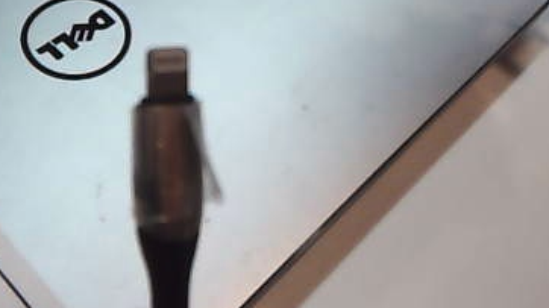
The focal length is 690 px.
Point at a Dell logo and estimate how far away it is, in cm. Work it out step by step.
Pixel: (76, 35)
Edges: (21, 37), (129, 37)
Size in pixels = 129 - 21 = 108 px
True size ≈ 3.9 cm
Distance from the camera = focal length × true size / size in pixels = 690 × 3.9 / 108 = 24.9 cm
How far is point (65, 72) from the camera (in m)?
0.248
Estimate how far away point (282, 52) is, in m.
0.262
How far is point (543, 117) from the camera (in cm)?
27.8
